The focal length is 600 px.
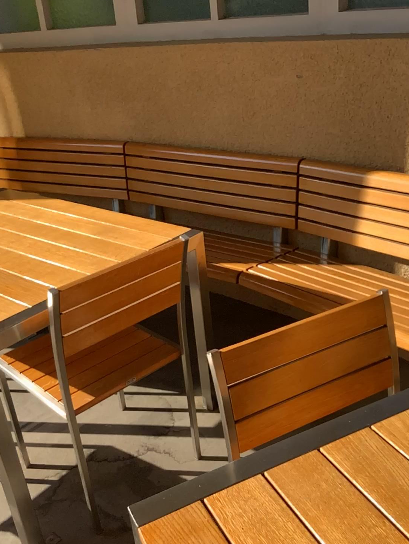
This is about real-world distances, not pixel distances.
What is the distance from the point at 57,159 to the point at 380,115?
6.28ft

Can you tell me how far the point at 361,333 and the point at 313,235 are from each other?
1.32 meters

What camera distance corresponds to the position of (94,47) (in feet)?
10.3

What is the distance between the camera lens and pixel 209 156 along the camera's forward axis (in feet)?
9.45

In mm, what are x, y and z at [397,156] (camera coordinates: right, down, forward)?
(731, -435, 2275)

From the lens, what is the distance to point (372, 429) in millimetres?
1057

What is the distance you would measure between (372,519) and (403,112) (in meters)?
1.69

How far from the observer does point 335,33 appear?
2.35m

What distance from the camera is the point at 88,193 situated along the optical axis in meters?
3.41

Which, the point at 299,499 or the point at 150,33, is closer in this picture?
the point at 299,499

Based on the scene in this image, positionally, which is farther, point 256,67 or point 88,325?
point 256,67

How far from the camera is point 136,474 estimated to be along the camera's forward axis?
206cm

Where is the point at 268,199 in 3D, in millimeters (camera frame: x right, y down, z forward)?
(287, -326, 2709)

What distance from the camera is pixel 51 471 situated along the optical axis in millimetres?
2107

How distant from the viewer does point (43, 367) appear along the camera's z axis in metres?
1.96

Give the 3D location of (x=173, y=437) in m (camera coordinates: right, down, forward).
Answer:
(-0.12, 0.62, 2.22)

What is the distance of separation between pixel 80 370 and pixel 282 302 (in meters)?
0.93

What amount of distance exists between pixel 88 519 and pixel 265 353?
108cm

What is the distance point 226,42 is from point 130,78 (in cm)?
62

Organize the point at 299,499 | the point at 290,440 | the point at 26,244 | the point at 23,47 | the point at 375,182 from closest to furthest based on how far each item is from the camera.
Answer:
the point at 299,499 < the point at 290,440 < the point at 26,244 < the point at 375,182 < the point at 23,47

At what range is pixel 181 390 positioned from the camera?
8.38ft

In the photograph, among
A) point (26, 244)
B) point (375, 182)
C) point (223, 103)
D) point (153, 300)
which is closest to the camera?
point (153, 300)

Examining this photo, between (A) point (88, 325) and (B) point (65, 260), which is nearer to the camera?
(A) point (88, 325)
